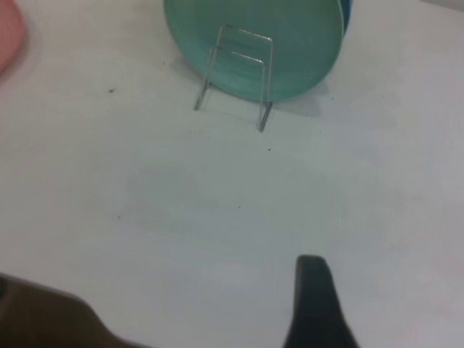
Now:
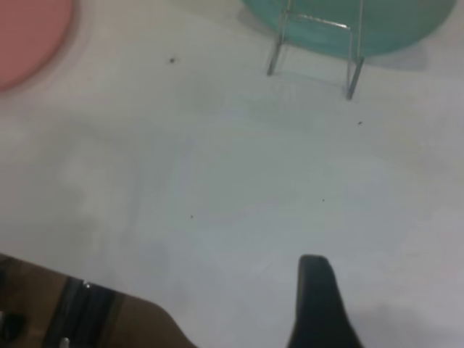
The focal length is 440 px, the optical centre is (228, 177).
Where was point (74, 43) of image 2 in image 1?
[18, 69]
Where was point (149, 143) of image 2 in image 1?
[83, 155]
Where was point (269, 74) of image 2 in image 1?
[195, 109]
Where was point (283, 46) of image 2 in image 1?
[208, 89]
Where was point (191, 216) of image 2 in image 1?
[119, 218]
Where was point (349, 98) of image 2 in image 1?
[261, 132]
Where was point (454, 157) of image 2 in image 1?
[343, 180]
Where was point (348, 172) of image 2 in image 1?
[260, 187]
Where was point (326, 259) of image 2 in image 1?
[241, 256]
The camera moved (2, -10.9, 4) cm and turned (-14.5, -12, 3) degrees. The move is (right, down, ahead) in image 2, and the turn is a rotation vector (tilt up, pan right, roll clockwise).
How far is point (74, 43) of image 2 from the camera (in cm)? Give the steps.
In image 1: (18, 69)
Lens distortion: small
Corrected for the turn = (18, 69) rotated by (14.5, 12, -3) degrees = (101, -36)
Parallax in y = -36 - 43 = -79 px
Pixels from centre = -36 - 177 = -213 px
Depth = (focal length * move down - pixels from centre * move ahead) / parallax = (440 * (-10.9) - (-213) * 4) / (-79) = (-4796 - (-852)) / (-79) = -3944 / (-79) = 49.9 cm
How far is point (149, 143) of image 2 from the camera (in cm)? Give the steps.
In image 1: (83, 155)
Lens distortion: small
Corrected for the turn = (83, 155) rotated by (14.5, 12, -3) degrees = (172, 48)
Parallax in y = 48 - 143 = -95 px
Pixels from centre = 48 - 177 = -129 px
Depth = (focal length * move down - pixels from centre * move ahead) / parallax = (440 * (-10.9) - (-129) * 4) / (-95) = (-4796 - (-516)) / (-95) = -4280 / (-95) = 45.1 cm
